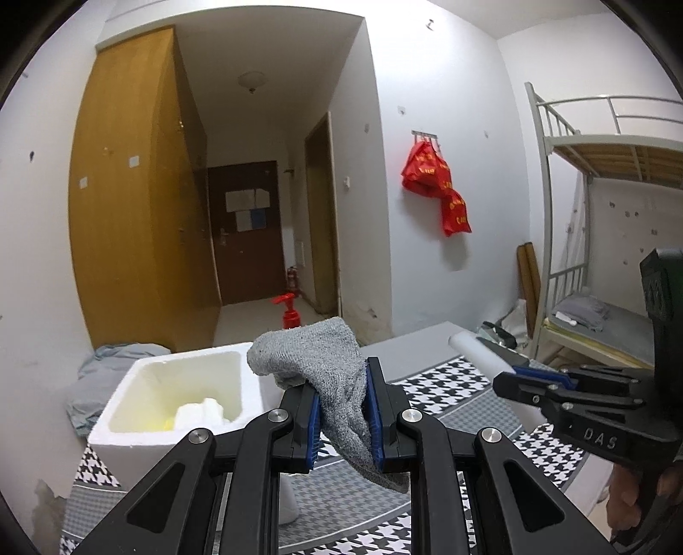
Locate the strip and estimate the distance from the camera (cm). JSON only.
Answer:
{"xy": [474, 349], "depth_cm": 19.1}

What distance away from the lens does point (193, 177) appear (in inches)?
84.54

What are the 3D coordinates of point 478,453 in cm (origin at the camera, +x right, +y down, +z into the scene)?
(4.1, 4.7, 6.1)

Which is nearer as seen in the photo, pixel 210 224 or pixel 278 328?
pixel 278 328

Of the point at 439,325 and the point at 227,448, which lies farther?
the point at 439,325

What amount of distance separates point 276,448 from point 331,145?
2.27 metres

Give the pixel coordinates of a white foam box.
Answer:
[171,410]

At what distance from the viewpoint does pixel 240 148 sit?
10.366 feet

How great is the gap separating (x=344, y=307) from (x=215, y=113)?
2796mm

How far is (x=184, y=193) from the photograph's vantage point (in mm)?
1782

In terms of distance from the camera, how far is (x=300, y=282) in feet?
12.12

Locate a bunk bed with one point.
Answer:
(623, 329)

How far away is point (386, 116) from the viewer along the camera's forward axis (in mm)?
1235

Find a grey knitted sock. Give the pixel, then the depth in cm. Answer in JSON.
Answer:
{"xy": [328, 376], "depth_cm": 9.7}

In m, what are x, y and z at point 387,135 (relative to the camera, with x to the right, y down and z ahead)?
(0.249, -0.914, 1.268)

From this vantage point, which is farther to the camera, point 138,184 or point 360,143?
point 360,143

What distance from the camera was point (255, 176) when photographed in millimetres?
3362

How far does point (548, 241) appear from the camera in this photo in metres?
1.06

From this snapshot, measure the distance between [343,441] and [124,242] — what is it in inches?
58.14

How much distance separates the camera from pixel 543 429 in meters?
0.28

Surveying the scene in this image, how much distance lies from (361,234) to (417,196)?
18.73 inches
